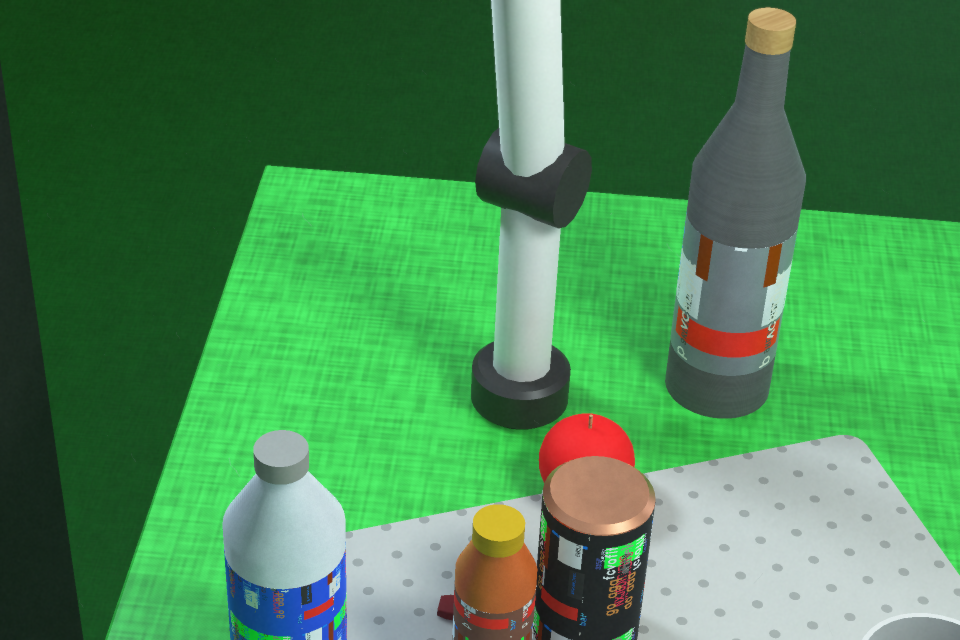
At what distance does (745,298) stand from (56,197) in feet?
6.180

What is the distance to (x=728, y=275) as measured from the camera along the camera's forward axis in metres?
1.235

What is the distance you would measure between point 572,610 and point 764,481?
23.0 cm

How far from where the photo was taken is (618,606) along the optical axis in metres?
1.089

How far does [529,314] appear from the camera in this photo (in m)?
1.245

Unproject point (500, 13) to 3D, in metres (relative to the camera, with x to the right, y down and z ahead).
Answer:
(0.012, -0.182, 1.086)

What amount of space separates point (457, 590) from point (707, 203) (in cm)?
32.1

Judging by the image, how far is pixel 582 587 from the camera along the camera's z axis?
107.5cm

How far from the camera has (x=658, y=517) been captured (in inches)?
48.38

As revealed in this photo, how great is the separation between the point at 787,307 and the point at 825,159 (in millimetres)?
1721

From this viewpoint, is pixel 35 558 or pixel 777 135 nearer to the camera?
pixel 777 135

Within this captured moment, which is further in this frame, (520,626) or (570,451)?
(570,451)

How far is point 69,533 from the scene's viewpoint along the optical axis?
233.0cm

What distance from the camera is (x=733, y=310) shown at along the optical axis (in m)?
1.252

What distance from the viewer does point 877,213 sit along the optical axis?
2962 mm

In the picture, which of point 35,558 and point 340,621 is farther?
point 35,558

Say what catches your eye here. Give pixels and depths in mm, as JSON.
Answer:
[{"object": "can", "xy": [593, 550], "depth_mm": 1055}]

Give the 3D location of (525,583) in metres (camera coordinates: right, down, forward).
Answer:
(0.026, 0.151, 1.055)
